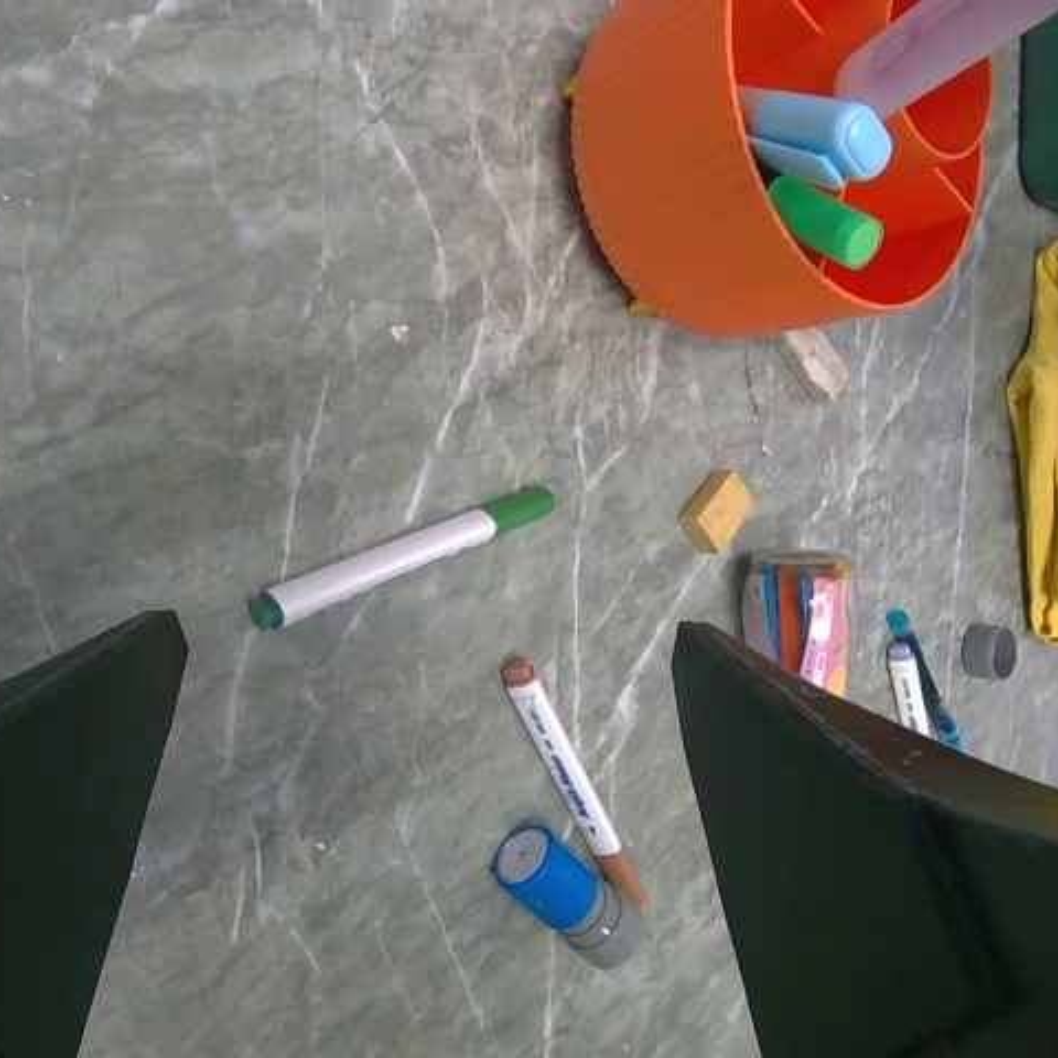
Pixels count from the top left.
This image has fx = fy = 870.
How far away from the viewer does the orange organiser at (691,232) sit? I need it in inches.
It's roughly 11.6 in from the lens.

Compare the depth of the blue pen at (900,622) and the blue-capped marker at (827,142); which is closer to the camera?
The blue-capped marker is nearer.

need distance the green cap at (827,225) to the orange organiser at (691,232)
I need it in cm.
It's about 4.7 cm.

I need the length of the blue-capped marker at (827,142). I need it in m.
Around 0.043 m, longest side.

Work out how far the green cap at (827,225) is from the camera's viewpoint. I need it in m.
Approximately 0.262 m.

